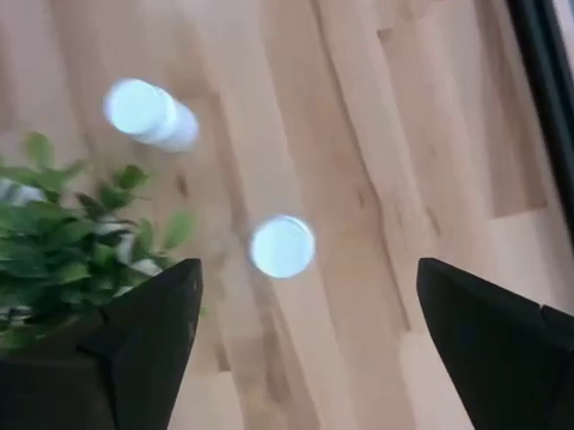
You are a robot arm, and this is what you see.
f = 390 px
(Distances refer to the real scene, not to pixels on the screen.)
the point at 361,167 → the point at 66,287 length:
21.5 cm
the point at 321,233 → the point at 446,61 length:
16.3 cm
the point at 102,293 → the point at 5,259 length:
5.6 cm
